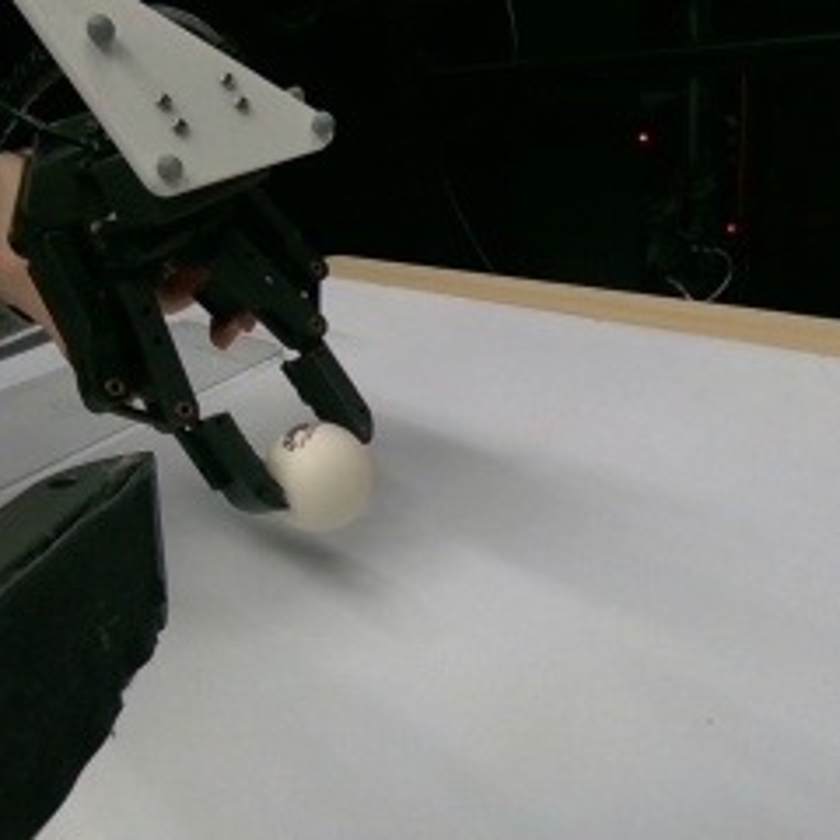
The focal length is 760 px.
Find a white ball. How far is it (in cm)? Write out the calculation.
Pixel: (316, 460)
Edges: (305, 426), (341, 525)
Size in pixels = √((341 - 305)² + (525 - 426)²) = 105 px
Physical size ≈ 3.7 cm
Distance from the camera = focal length × physical size / size in pixels = 760 × 3.7 / 105 = 26.8 cm
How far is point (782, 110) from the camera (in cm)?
147.1
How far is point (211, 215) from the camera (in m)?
0.257
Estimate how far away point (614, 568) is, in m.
0.279
